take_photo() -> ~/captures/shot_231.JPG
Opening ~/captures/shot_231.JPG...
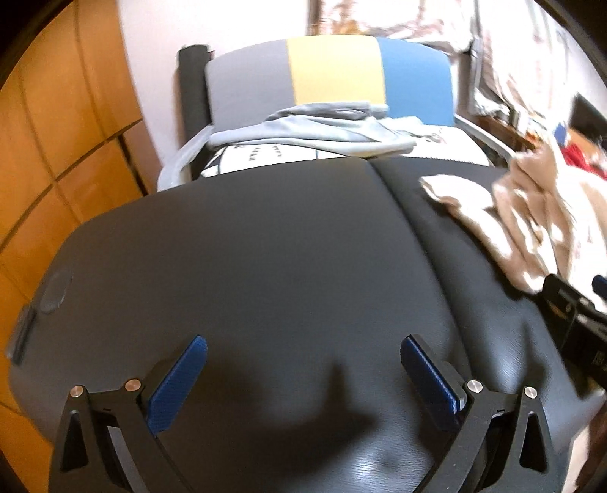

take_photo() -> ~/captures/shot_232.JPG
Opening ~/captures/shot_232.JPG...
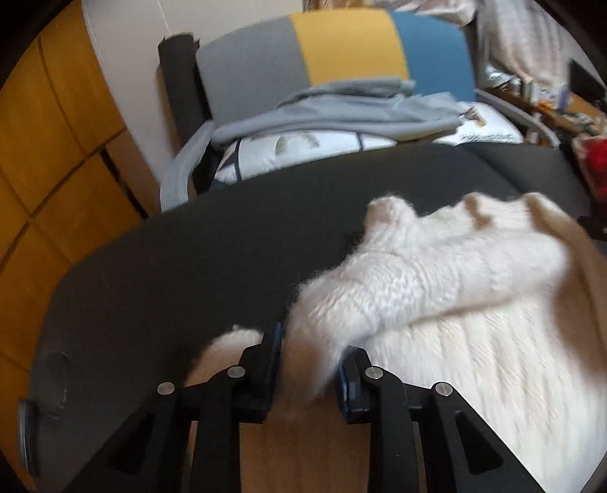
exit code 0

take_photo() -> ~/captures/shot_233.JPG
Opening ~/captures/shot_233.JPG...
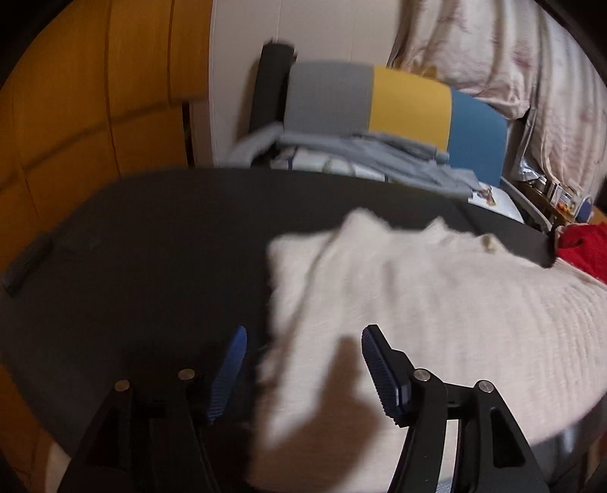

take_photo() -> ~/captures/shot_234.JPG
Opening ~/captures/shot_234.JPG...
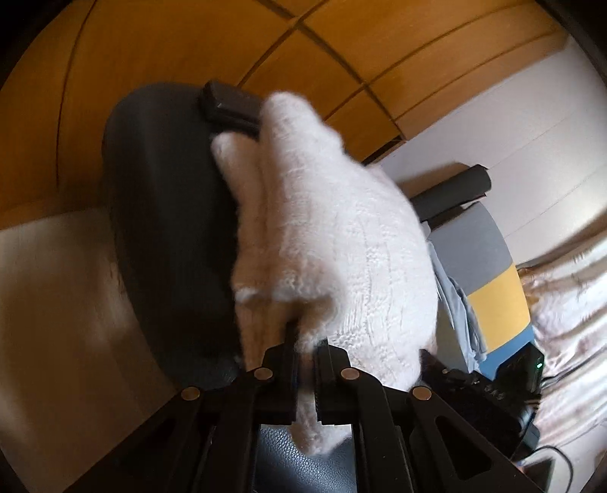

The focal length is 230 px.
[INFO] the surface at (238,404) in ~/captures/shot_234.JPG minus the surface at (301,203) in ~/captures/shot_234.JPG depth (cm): -6.9
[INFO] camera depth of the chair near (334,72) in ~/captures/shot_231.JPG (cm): 70.8
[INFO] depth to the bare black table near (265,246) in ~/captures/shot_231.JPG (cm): 28.7
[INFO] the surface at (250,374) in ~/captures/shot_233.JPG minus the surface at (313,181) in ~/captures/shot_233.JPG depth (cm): -25.9
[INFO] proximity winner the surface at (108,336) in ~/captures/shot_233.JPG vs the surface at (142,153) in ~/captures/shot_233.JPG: surface at (108,336) in ~/captures/shot_233.JPG
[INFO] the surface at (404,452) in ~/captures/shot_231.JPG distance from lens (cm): 12.1
